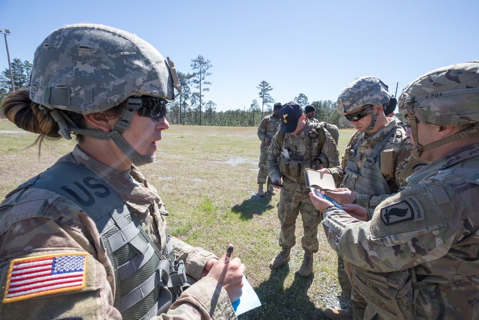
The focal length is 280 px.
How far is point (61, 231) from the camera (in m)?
0.69
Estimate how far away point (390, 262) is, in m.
0.98
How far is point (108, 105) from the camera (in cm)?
92.7
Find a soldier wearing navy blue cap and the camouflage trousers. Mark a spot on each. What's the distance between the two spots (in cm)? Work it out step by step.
Soldier wearing navy blue cap: at (290, 170), depth ≈ 244.1 cm
Camouflage trousers: at (290, 215), depth ≈ 248.0 cm
Offset in the image plane ≈ 39.5 cm
Depth offset = 248.0 − 244.1 = 3.9 cm
Straight-line distance = √(offset in the image plane² + depth offset²) = √(39.5² + 3.9²) = 39.7 cm
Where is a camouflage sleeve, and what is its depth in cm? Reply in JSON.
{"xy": [403, 228], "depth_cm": 94.8}
